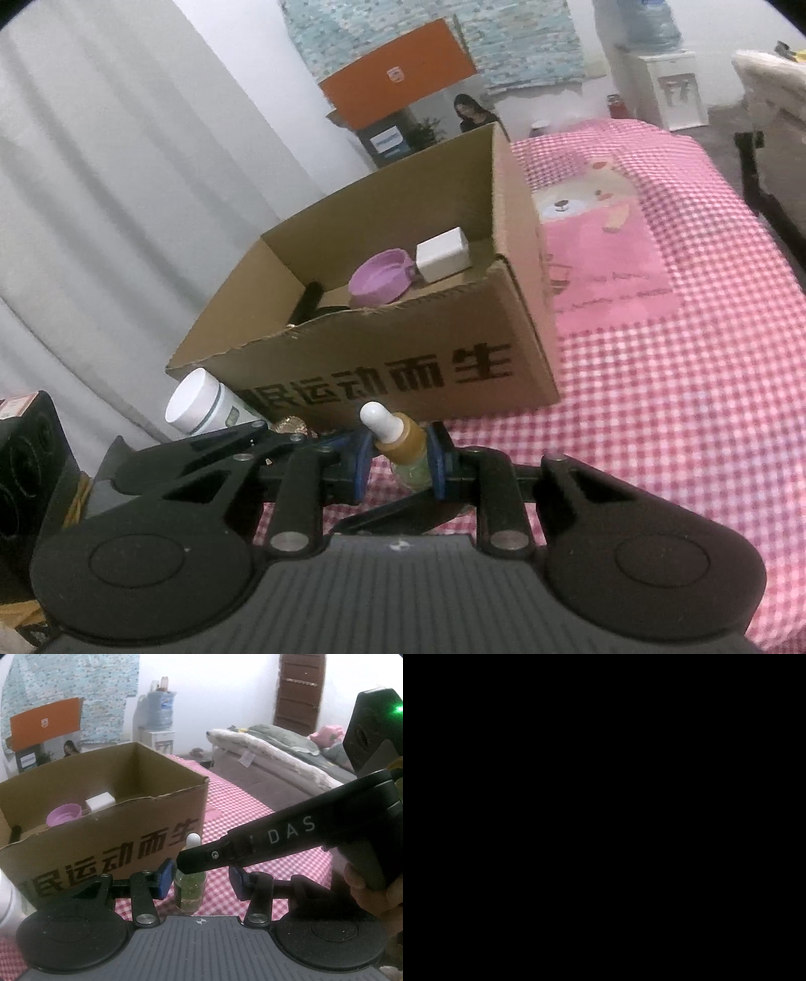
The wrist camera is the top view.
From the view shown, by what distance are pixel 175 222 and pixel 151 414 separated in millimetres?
655

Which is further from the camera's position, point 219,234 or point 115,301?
point 219,234

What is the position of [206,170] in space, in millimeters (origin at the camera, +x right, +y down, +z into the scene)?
(-746, -661, 1193)

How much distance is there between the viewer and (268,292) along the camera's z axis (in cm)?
41.5

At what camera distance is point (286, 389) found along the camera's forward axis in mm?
254

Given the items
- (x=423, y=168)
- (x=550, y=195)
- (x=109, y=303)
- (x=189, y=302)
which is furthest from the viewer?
(x=189, y=302)

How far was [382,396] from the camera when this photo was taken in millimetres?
236

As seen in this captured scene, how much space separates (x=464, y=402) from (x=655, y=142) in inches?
15.11

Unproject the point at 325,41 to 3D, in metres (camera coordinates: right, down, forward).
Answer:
(-0.352, -1.410, 1.316)

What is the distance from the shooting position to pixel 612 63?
1.103m

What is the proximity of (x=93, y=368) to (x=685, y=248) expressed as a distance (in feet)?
4.181

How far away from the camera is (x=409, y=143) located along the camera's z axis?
106.2 cm

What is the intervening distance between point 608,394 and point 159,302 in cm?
127.6

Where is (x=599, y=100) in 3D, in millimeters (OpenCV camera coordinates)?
(895, -1089, 1260)

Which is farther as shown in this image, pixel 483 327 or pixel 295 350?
pixel 295 350

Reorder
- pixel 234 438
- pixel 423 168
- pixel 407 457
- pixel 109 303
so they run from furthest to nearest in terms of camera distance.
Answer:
pixel 109 303, pixel 423 168, pixel 234 438, pixel 407 457

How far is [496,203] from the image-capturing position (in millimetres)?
176

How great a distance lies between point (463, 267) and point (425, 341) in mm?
175

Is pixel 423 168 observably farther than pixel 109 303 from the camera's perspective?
No

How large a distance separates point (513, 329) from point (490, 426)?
0.268ft

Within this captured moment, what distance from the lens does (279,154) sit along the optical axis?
4.207 ft

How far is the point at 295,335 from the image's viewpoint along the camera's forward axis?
201 millimetres

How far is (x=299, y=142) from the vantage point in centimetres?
133.4
